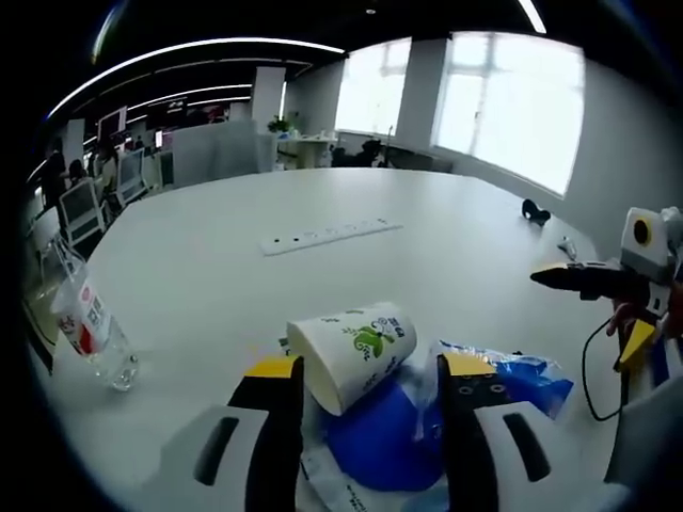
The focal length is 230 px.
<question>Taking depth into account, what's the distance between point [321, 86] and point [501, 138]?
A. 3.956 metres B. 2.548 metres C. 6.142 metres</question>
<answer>A.</answer>
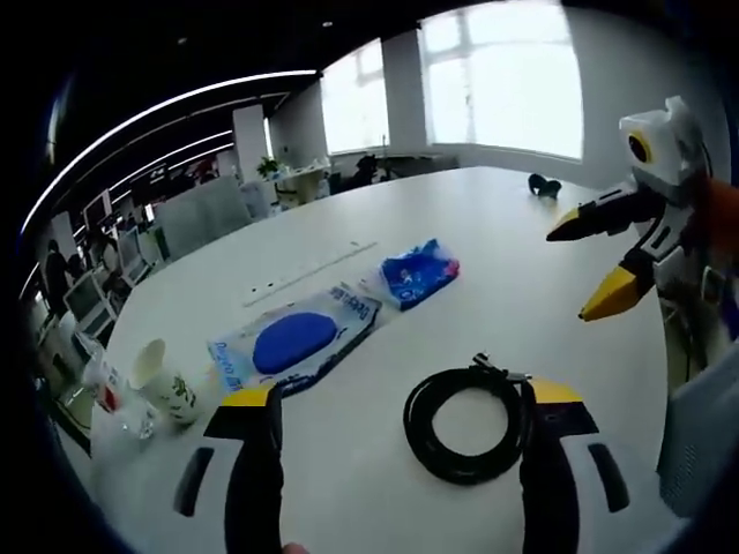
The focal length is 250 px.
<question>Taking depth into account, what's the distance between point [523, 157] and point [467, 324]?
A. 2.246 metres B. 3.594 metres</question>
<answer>A.</answer>
